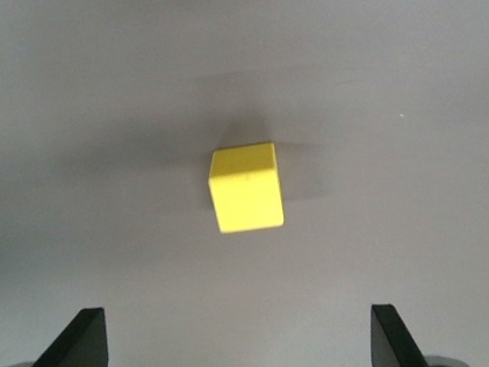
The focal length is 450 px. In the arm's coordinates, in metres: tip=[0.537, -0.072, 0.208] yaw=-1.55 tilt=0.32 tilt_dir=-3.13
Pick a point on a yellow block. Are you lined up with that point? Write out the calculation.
Yellow block: pixel (244, 174)
Going straight down, the gripper lands at: (252, 115)
Gap right in the image ~ -0.006 m
Gap up in the image ~ -0.028 m
Image right, in the arm's axes = (cos(yaw), sin(yaw)) = (cos(-1.55), sin(-1.55)) = (0.021, -1.000)
Image up, in the arm's axes = (-sin(yaw), cos(yaw)) = (1.000, 0.021)
Move = gap right * image right + gap up * image up = -0.006 * (0.021, -1.000) + (-0.028) * (1.000, 0.021) = (-0.028, 0.005) m
New position = tip + move = (0.537, -0.072) + (-0.028, 0.005) = (0.509, -0.067) m
Distance to move = sqrt((-0.028)**2 + 0.005**2) = 0.028 m
Lined up (within 0.02 m)? 0.028 >= 0.02, so no
